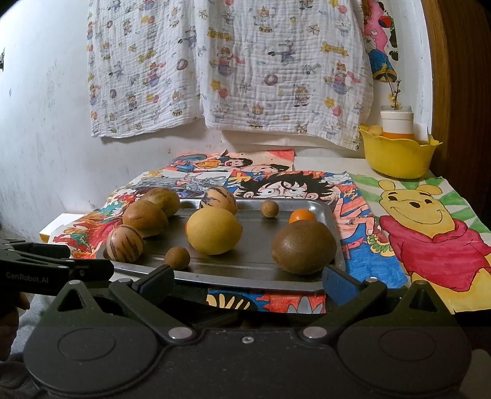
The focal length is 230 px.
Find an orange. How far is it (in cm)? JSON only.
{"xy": [304, 212], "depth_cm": 28.4}
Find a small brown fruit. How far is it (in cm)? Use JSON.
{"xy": [178, 258], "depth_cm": 23.3}
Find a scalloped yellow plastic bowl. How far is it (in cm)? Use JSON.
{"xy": [401, 158], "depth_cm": 39.1}
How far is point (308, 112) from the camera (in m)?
0.547
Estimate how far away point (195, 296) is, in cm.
20.8
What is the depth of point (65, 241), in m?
0.280
